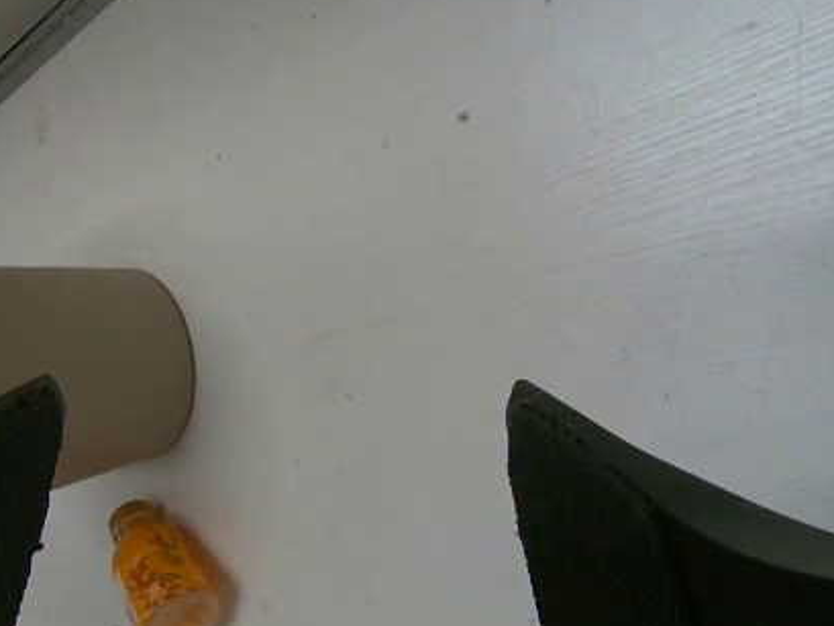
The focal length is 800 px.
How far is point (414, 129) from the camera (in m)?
0.463
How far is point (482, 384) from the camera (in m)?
0.445
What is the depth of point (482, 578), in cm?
45.5
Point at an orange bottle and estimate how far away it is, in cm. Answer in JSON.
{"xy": [174, 606], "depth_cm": 57.0}
